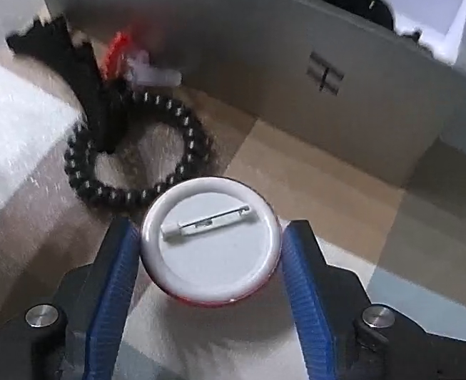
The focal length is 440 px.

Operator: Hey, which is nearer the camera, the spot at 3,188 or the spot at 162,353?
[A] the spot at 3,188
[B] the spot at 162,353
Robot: [B]
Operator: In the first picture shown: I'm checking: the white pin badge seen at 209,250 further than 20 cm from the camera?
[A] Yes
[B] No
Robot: [B]
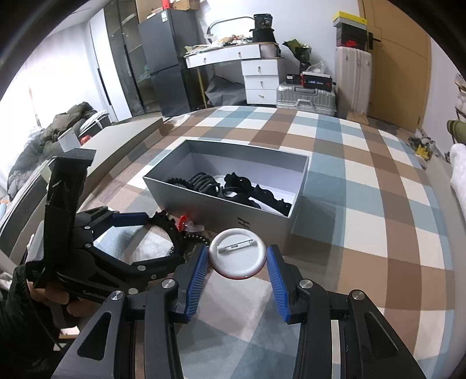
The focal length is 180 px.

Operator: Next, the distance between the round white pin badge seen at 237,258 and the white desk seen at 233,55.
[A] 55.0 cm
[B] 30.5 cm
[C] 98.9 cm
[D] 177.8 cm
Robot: [D]
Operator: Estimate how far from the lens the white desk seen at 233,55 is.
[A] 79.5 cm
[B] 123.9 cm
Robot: [B]
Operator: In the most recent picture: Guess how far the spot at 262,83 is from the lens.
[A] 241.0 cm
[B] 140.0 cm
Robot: [B]
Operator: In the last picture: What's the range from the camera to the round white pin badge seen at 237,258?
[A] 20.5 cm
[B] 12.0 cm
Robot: [B]
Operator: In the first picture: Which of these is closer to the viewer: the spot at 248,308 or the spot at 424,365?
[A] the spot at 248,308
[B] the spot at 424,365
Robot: [B]
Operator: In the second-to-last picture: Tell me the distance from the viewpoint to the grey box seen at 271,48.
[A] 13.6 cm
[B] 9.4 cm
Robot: [A]
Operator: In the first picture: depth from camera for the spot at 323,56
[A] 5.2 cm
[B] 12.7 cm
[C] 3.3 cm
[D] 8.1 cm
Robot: [B]
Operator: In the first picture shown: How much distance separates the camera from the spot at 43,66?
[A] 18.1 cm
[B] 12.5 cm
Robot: [A]
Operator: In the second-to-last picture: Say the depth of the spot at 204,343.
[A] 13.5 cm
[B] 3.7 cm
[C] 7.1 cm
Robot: [A]
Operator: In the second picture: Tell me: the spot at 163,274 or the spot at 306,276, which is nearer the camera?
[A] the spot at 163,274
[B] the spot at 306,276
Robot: [A]
